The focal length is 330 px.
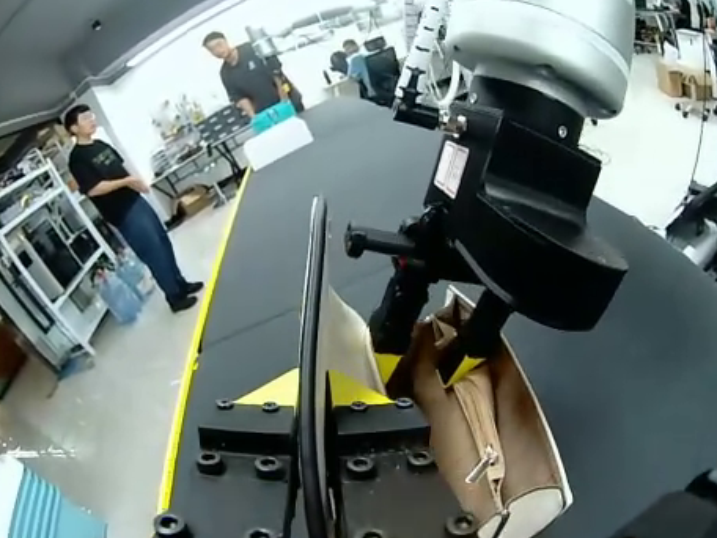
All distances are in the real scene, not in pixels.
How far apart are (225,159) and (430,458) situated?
228.74 inches

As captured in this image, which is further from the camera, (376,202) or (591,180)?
(376,202)

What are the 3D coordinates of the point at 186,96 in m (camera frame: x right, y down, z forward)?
(-2.907, -3.002, 4.650)

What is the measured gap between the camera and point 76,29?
261.3 centimetres

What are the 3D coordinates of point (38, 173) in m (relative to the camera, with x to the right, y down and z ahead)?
(-3.661, -1.083, 2.388)

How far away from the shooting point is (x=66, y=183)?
3.007 meters

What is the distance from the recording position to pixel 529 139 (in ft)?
0.397

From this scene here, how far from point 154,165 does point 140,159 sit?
328 millimetres

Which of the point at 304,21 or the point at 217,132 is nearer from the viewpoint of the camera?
the point at 304,21

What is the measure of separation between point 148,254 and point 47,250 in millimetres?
1684

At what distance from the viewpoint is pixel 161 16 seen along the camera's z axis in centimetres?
356.1

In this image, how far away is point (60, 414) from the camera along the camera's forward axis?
1.874 m

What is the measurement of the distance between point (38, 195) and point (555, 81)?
4.515 metres

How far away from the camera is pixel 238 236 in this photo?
0.874 m

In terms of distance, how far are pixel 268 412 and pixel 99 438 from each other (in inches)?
99.85

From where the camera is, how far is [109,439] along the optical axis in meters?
1.527

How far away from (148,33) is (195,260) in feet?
13.713

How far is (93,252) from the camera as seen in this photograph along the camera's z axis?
9.963 feet

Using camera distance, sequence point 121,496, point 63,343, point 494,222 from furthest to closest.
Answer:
point 63,343, point 121,496, point 494,222

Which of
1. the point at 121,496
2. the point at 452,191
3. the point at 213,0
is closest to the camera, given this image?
the point at 452,191

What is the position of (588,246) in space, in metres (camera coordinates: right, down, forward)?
(0.093, -0.008, 0.110)

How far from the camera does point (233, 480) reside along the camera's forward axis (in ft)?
0.211

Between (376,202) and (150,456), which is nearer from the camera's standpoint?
(376,202)
